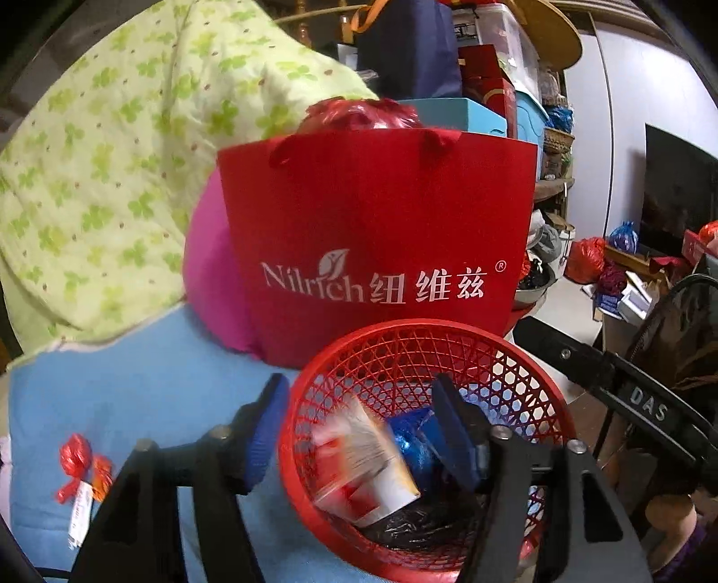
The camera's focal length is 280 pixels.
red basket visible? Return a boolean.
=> true
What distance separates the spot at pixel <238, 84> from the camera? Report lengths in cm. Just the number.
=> 44.9
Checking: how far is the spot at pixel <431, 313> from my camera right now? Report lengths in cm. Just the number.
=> 28.9
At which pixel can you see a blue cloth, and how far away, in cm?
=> <135, 380>, 38.9 centimeters
